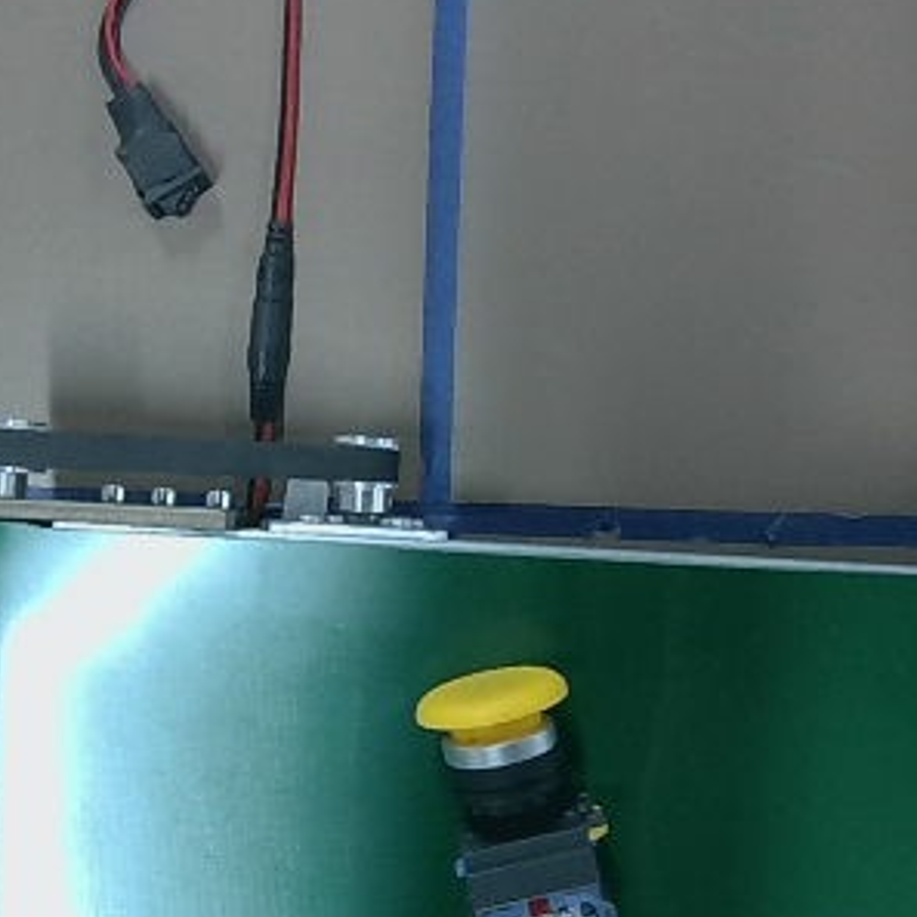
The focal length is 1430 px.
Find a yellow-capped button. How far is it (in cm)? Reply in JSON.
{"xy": [501, 705], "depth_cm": 36.5}
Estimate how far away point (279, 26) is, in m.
0.434
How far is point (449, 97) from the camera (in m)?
0.434
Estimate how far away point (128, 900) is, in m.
0.386
